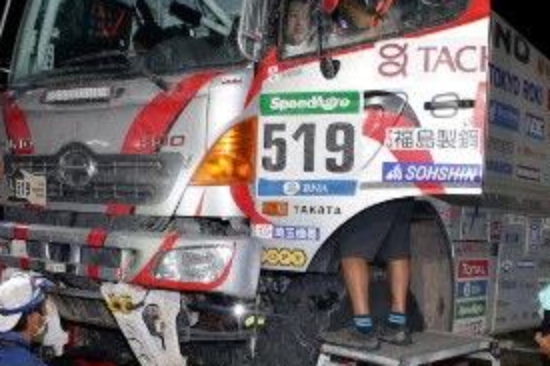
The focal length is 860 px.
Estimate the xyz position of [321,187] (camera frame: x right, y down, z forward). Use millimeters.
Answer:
(224, 22, 4365)

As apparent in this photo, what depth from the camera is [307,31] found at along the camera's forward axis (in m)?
4.46

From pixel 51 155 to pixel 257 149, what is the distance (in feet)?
4.47

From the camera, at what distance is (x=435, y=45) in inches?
172

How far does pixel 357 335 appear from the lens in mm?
4106

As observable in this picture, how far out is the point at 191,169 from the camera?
4.44 meters

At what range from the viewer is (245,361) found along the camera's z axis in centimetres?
500

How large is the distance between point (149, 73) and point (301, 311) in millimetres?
1516

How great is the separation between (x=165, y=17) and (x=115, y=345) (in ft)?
7.27

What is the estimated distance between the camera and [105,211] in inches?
186

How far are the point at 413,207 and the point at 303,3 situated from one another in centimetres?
124

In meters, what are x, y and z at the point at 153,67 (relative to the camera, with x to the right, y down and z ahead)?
(-0.67, -0.64, 4.72)

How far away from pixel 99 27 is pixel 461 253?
2597mm

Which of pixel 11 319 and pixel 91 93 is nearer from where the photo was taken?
pixel 11 319

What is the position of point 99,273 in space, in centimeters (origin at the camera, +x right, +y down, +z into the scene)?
(-93, 47, 447)

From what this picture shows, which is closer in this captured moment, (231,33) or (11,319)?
(11,319)

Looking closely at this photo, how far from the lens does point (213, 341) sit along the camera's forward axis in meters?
4.71

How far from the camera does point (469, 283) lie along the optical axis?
531 centimetres

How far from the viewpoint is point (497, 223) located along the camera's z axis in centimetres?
562

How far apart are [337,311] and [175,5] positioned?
1989 millimetres
